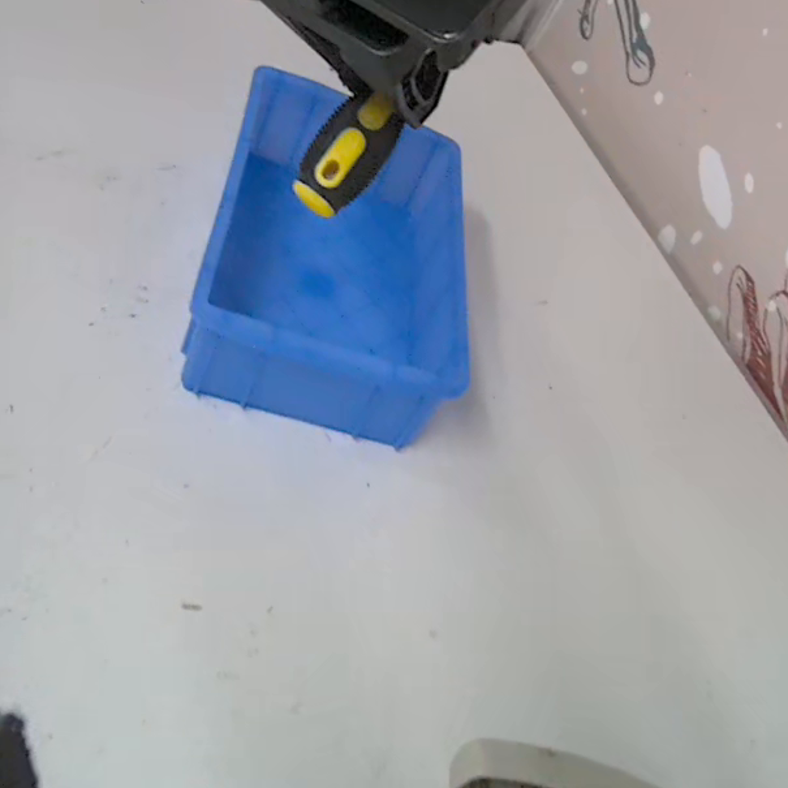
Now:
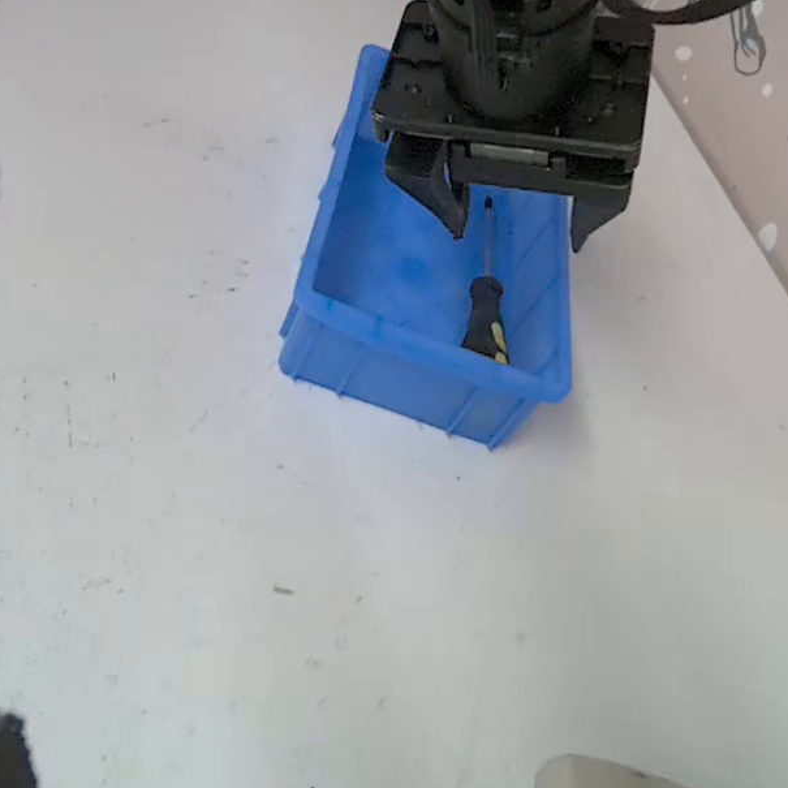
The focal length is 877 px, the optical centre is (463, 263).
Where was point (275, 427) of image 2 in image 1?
[179, 445]
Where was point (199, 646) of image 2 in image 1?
[107, 667]
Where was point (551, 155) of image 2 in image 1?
moved
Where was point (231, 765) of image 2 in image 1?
[142, 781]
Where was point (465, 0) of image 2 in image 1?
moved
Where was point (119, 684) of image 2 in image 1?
[23, 711]
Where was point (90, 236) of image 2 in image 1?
out of view
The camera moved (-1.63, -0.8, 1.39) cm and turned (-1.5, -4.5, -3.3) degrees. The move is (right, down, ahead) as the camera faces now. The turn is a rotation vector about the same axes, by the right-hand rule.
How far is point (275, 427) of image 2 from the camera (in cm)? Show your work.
In image 1: (179, 445)
Lens distortion: small, but non-square pixels can throw off triangulation
Depth by eye ≈ 39.2 cm
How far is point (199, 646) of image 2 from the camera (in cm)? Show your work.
In image 1: (107, 667)
Lens distortion: small, but non-square pixels can throw off triangulation
Depth by eye ≈ 32.3 cm
